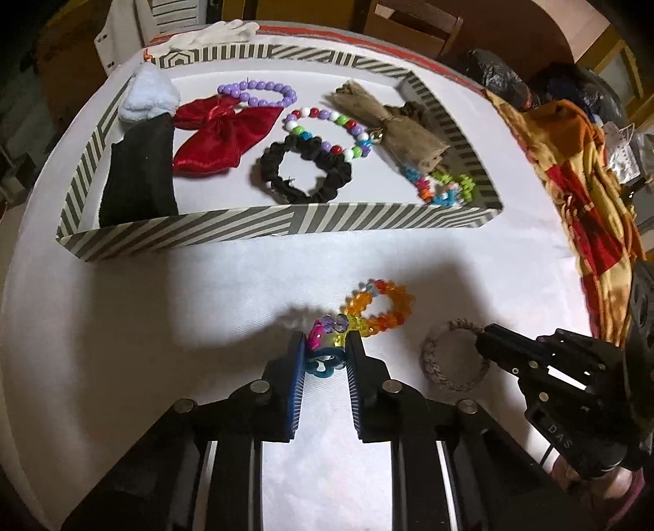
1. How far is the surface at column 447, row 249 from me, looking through this camera, in centimetres? Tell me briefly.
18.9 cm or so.
2. Which lies at the greater depth: the surface at column 520, row 291 or the surface at column 158, row 354? Tell me briefly.
The farther one is the surface at column 520, row 291.
3. How far away from the viewer does the surface at column 421, row 355 sit, in centimetres? Tell me briefly.
Estimated at 15.3 cm.
